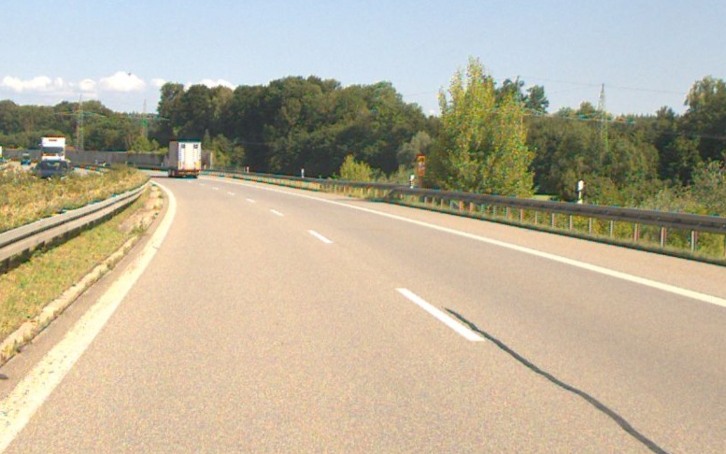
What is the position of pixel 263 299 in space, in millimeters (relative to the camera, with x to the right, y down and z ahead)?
(-1157, 800, 17507)

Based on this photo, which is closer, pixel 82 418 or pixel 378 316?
pixel 82 418

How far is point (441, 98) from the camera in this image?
69303 mm

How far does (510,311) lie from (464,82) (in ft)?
176

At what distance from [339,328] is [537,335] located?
6.18ft

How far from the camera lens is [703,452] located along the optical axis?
330 inches

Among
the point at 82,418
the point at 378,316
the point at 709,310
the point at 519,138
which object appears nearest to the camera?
the point at 82,418

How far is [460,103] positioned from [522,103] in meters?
2.83

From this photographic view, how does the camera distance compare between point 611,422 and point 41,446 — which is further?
point 611,422

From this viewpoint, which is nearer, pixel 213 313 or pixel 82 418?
pixel 82 418

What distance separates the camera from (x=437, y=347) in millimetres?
13154

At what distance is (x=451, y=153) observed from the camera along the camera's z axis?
67636 mm

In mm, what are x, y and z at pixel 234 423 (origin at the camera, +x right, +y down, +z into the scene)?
(-784, 1133, 9157)

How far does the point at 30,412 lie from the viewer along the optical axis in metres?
9.41

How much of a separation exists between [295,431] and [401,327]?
5.98 meters

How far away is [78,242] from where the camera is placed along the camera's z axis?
26421 millimetres

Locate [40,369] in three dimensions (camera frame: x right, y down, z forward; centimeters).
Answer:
(-245, 103, 1143)

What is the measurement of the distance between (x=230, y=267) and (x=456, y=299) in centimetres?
631

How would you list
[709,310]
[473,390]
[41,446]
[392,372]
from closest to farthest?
[41,446], [473,390], [392,372], [709,310]

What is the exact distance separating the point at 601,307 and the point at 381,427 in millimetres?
8486

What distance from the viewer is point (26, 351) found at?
12.4m

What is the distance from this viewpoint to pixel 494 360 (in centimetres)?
1235

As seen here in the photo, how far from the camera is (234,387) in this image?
10.6 m
